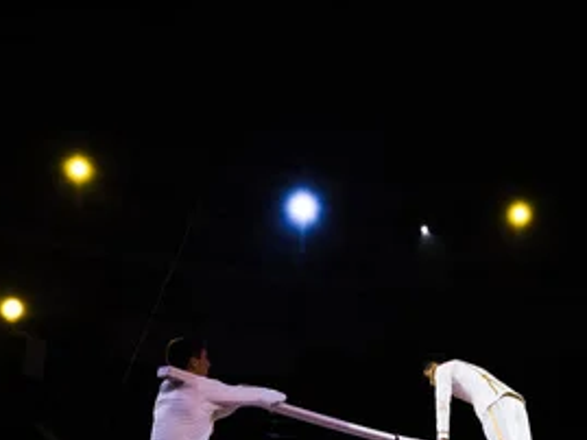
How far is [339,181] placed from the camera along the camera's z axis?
18221mm

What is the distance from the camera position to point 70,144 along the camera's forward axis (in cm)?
1739

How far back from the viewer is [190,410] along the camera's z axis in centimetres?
527

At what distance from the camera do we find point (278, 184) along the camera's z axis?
1834cm

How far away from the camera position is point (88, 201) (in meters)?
17.9

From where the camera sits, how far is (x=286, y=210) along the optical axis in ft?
61.2

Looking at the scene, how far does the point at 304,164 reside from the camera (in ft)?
58.7

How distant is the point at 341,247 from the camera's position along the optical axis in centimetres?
1891
